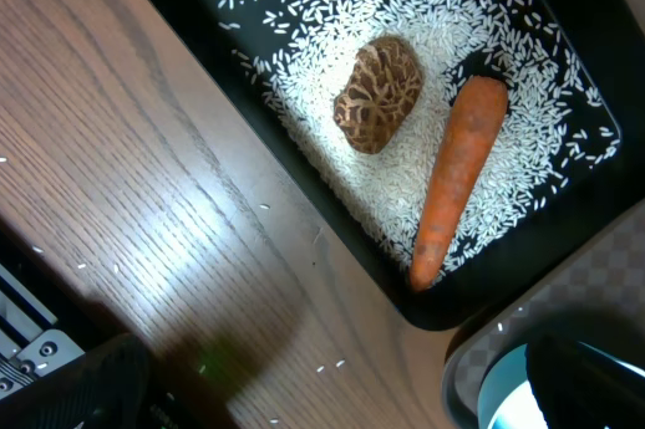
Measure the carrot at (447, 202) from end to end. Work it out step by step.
Actual size ≈ 13.5 cm
Opposite edges: (418, 291), (489, 79)
Size in the image = √((489 − 418)² + (291 − 79)²) = 224 px
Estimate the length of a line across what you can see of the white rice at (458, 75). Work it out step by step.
Actual size ≈ 16.0 cm
Opposite edges: (322, 175), (540, 16)
Size in the image = √((540 − 322)² + (175 − 16)²) = 270 px
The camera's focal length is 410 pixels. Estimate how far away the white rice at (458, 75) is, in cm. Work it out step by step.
Depth = focal length × actual size ÷ size in the image = 410 × 16.0 ÷ 270 = 24.3 cm
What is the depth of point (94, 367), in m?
0.075
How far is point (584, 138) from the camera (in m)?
0.253
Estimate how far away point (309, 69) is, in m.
0.241
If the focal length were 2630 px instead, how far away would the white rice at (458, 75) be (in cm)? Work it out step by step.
Depth = focal length × actual size ÷ size in the image = 2630 × 16.0 ÷ 270 = 155.9 cm
